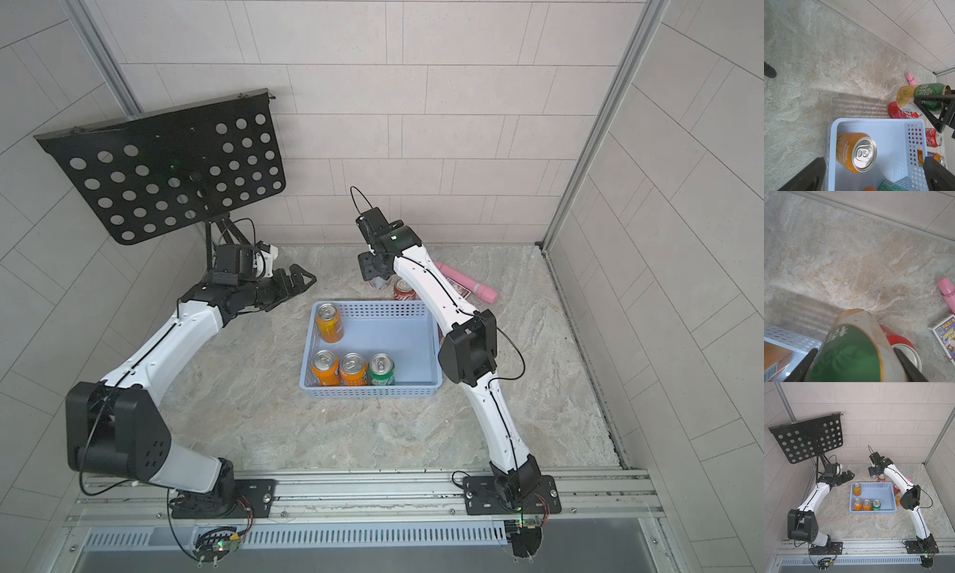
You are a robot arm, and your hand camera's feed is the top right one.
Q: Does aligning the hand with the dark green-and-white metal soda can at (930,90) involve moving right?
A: Yes.
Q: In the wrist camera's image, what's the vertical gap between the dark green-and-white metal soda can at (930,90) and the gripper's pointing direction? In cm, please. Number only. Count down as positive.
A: -0.3
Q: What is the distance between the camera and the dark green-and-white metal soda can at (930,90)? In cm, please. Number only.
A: 22.6
